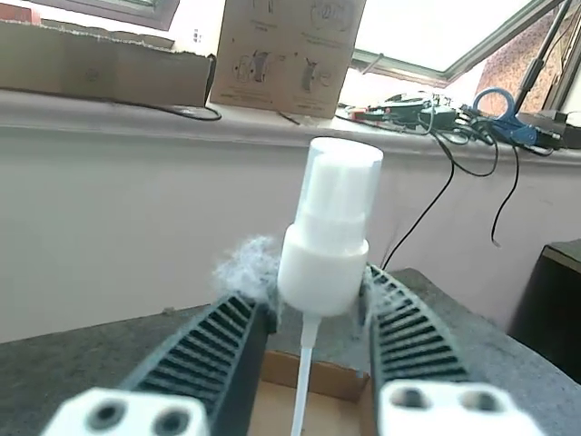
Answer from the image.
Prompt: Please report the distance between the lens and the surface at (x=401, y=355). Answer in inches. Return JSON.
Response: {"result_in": 3.6}

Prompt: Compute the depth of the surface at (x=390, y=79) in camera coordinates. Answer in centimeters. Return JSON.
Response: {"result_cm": 103.4}

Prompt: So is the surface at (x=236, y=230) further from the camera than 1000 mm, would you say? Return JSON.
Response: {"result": false}

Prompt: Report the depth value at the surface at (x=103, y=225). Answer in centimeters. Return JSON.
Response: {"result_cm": 44.6}

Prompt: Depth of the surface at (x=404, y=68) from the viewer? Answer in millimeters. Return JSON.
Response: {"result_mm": 1008}

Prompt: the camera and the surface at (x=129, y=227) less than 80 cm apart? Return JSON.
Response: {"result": true}

